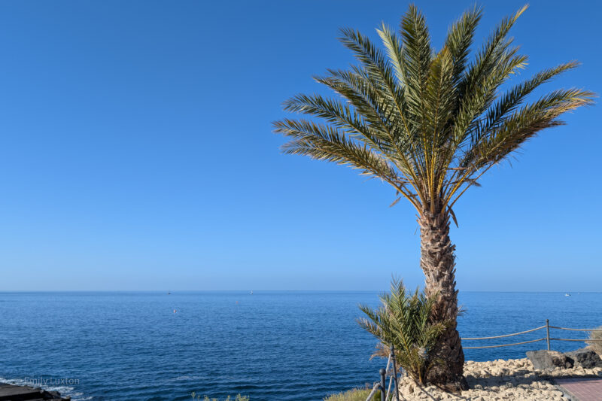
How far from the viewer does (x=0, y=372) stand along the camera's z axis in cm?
2448

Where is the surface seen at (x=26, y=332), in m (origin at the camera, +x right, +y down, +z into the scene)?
(-30.72, 14.83, 44.94)

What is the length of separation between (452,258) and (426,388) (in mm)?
3048

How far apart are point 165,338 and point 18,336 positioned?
1605 centimetres

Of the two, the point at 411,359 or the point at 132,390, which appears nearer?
the point at 411,359

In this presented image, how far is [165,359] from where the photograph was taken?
93.7 ft

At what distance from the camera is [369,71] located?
33.2ft

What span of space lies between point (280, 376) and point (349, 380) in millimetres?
3978

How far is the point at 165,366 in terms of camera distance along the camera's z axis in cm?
2594

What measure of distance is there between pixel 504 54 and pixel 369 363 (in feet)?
74.5

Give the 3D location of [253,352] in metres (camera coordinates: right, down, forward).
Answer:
(-3.68, 11.72, 30.92)

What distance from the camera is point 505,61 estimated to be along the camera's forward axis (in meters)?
9.26

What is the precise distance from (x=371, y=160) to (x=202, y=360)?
2293cm

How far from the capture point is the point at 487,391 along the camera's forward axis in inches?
352

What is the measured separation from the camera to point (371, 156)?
1044cm

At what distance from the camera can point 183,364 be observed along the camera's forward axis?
2655 centimetres

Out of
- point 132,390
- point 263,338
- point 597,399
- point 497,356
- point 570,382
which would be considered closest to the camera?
point 597,399

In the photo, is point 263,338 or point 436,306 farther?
point 263,338

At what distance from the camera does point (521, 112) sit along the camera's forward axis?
9195mm

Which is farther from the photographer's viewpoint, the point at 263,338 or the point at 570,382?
the point at 263,338

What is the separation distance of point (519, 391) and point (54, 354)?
33022 mm

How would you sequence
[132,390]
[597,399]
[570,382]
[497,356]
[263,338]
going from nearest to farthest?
[597,399] → [570,382] → [132,390] → [497,356] → [263,338]

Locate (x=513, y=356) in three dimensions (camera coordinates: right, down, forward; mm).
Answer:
(13661, 10058, 25781)
